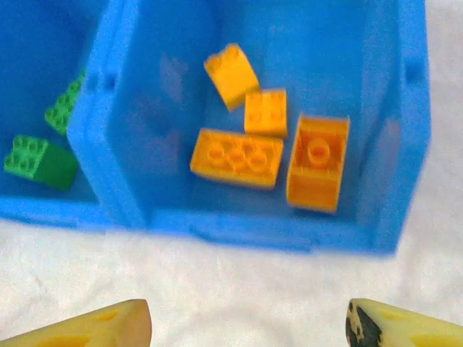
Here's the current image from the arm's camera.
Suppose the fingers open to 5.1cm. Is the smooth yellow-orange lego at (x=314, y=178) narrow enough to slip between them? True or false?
true
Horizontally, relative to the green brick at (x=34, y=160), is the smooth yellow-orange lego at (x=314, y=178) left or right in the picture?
right
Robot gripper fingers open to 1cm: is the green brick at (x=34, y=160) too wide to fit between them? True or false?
true
